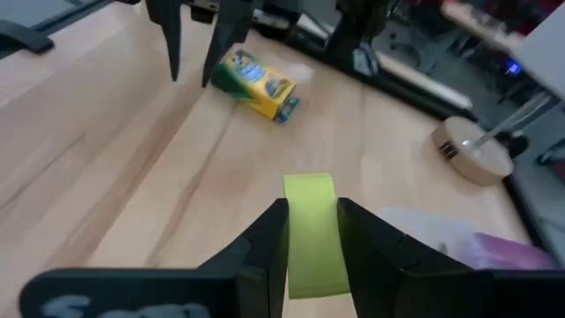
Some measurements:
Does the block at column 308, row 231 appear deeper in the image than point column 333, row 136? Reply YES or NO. NO
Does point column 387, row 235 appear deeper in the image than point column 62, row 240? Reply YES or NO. NO
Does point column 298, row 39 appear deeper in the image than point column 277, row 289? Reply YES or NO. YES
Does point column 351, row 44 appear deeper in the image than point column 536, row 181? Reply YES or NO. NO
